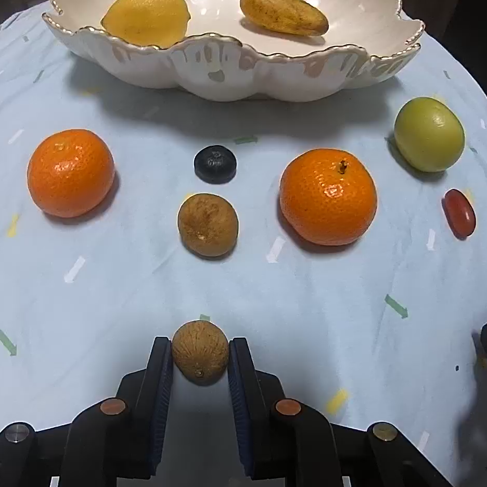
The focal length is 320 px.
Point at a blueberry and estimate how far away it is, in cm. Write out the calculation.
Position in the image: (213, 162)
Edge pixels: (194, 164), (236, 164)
Size in pixels = 236 − 194 = 42 px
Physical size ≈ 2.2 cm
Depth = focal length × physical size ÷ size in pixels = 320 × 2.2 ÷ 42 = 16.8 cm
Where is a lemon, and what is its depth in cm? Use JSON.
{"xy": [144, 16], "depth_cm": 16.4}
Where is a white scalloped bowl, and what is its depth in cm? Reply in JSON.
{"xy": [225, 59], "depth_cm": 11.9}
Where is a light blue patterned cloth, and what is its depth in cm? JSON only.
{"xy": [5, 312], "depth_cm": 13.6}
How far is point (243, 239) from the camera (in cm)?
14.9
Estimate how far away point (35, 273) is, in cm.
14.3
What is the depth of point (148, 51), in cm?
12.6
